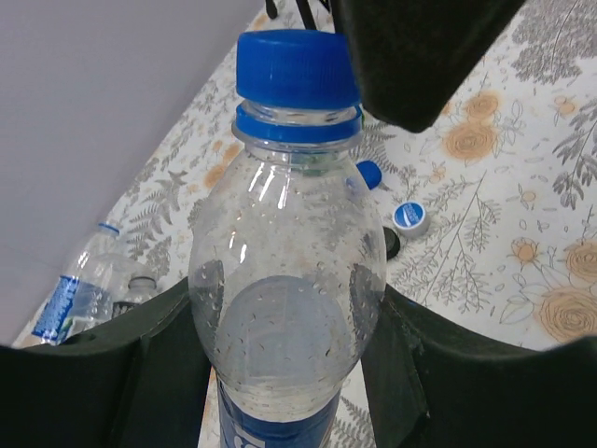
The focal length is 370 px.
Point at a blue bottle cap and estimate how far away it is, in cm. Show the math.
Position in the image: (411, 218)
Opposite edges: (403, 203), (419, 235)
Size in pixels = sqrt((419 - 403)^2 + (235 - 203)^2) = 36 px
Physical size: about 3.2 cm
Distance = focal length * physical size / size in pixels = 370 * 3.2 / 36 = 32.9 cm
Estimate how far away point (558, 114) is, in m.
0.309
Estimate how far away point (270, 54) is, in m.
0.072
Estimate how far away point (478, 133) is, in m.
0.337
